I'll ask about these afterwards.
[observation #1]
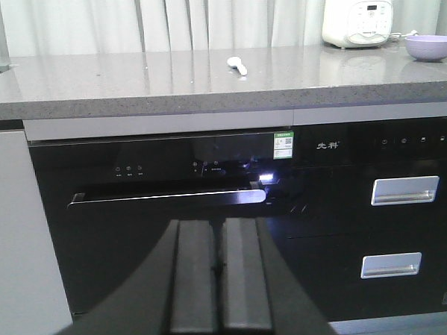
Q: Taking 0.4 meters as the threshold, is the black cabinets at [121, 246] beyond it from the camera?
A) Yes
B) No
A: A
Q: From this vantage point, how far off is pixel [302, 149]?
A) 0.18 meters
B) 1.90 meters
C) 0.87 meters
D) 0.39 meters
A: C
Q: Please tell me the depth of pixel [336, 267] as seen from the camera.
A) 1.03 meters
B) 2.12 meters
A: A
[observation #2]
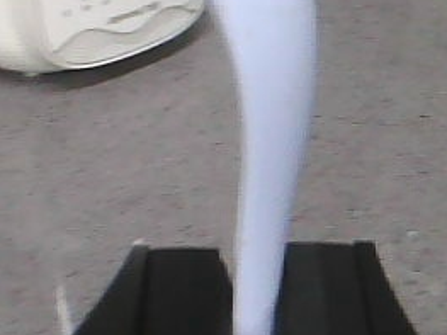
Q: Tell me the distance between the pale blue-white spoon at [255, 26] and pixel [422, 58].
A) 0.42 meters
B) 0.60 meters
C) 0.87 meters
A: B
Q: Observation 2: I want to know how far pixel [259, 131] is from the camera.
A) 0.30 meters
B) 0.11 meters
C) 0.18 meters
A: B
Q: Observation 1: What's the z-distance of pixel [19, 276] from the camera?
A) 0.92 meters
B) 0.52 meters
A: A
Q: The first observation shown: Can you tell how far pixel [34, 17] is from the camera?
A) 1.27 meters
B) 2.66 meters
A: A
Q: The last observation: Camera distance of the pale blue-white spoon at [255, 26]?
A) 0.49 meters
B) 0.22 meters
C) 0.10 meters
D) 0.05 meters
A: C
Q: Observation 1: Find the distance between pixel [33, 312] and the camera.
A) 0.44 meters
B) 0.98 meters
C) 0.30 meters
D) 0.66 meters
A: B
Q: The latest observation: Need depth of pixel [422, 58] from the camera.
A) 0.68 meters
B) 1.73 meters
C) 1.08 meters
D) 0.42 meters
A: A
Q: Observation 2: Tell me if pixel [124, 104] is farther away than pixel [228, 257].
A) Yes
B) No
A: A
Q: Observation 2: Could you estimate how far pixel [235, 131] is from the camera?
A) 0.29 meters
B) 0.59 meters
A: B
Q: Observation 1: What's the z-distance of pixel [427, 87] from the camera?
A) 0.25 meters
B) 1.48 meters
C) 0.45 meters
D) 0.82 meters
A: D
